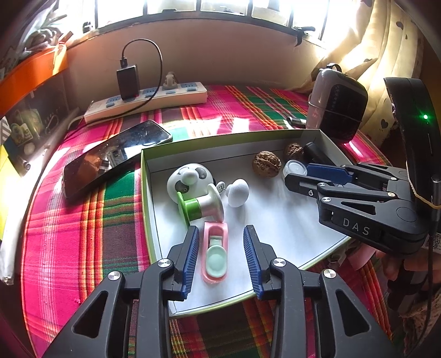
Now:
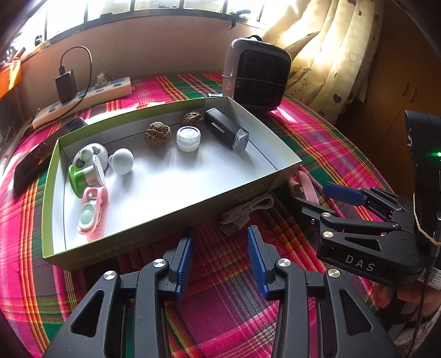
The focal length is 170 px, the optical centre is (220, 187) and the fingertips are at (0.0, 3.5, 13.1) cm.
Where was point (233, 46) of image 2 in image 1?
[323, 76]
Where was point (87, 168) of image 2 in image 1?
[202, 199]
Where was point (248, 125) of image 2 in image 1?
[337, 161]
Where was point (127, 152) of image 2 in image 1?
[245, 184]
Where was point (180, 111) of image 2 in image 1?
[280, 139]
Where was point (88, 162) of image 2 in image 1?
[193, 188]
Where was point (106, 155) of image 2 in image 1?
[212, 179]
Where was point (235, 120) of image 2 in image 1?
[327, 156]
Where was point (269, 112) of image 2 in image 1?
[342, 144]
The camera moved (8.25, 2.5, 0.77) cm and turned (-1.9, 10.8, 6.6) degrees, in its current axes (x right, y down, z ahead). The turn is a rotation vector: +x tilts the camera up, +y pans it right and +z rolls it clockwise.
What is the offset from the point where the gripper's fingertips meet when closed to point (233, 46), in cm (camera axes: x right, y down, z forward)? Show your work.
In image 1: (323, 76)
Lens distortion: too large to triangulate
Estimated depth ≈ 19.4 cm
Right of the camera ≈ 1.9 cm
Down from the camera ≈ -21.7 cm
Offset = (right, down, depth) - fingertips = (1.9, -21.7, 19.4) - (0.0, 3.5, 13.1) = (1.9, -25.2, 6.3) cm
Between the fingers? no
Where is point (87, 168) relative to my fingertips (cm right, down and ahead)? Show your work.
In image 1: (202, 199)
Lens distortion: too large to triangulate
Estimated depth ≈ 11.6 cm
Right of the camera ≈ -11.8 cm
Down from the camera ≈ -1.6 cm
Offset = (right, down, depth) - fingertips = (-11.8, -1.6, 11.6) - (0.0, 3.5, 13.1) = (-11.8, -5.1, -1.5) cm
Between the fingers? no
